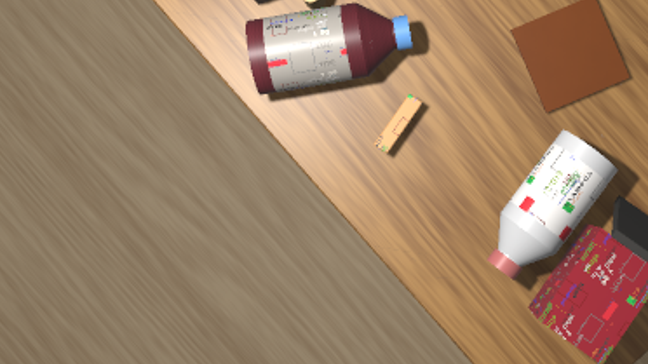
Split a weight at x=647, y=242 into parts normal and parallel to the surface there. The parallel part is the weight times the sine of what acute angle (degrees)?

71

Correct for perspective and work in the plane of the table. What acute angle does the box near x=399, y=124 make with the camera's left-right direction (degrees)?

55

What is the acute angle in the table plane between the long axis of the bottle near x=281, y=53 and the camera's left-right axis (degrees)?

10

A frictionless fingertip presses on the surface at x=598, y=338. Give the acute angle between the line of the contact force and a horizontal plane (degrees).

90

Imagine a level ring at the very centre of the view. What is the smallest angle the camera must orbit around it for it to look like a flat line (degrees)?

85

